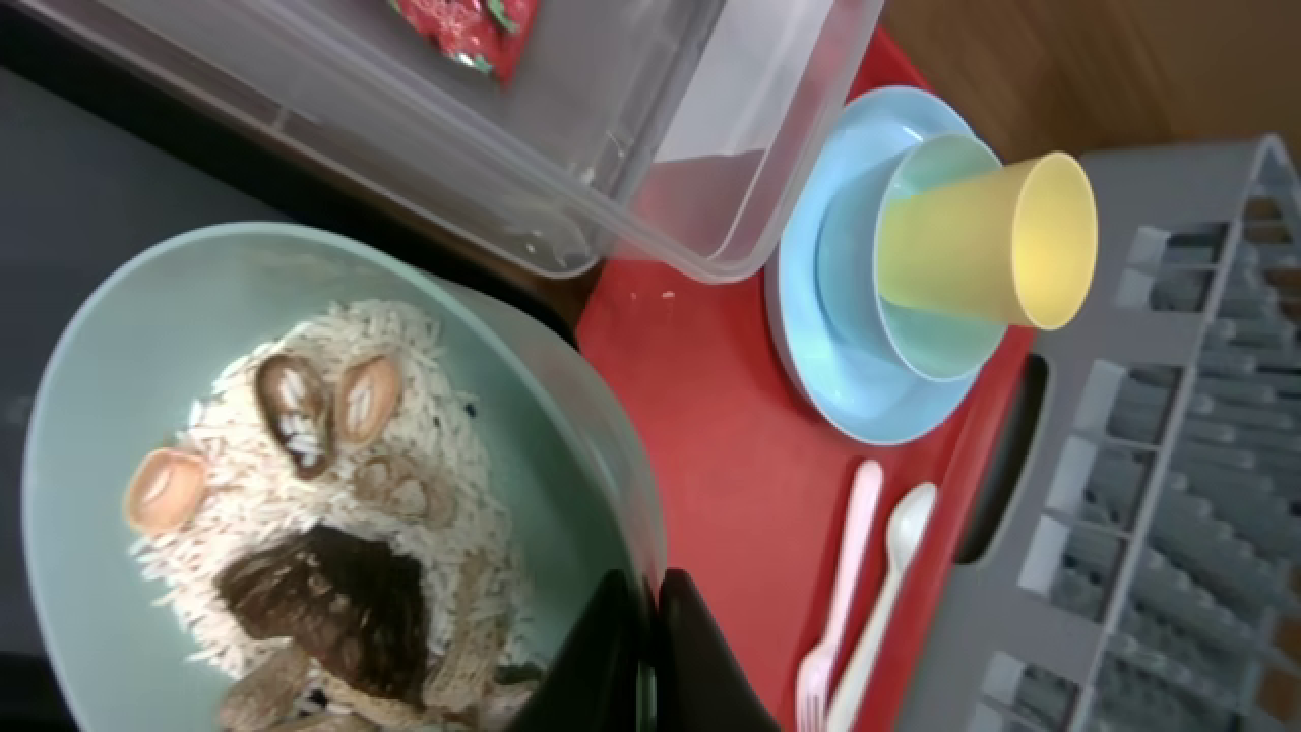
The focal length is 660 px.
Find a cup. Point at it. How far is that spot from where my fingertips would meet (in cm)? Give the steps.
Where the fingertips would meet: at (643, 601), depth ~ 9.5 cm
Cup: at (986, 257), depth ~ 27.9 cm
Ahead = object depth - fingertip depth = 27.9 - 9.5 = 18.4 cm
Right of the fingertips ~ 14.4 cm
Down from the fingertips ~ -8.1 cm
Distance = sqrt(ahead**2 + right**2 + down**2) = sqrt(18.4**2 + 14.4**2 + (-8.1)**2) = 24.7 cm
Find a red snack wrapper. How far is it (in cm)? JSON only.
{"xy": [476, 29], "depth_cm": 22.2}
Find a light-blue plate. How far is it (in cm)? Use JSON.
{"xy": [879, 403], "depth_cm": 36.7}
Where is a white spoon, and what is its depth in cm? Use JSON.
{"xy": [909, 517], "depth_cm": 38.8}
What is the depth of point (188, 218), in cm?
19.9
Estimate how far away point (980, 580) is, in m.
0.402
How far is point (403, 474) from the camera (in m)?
0.128
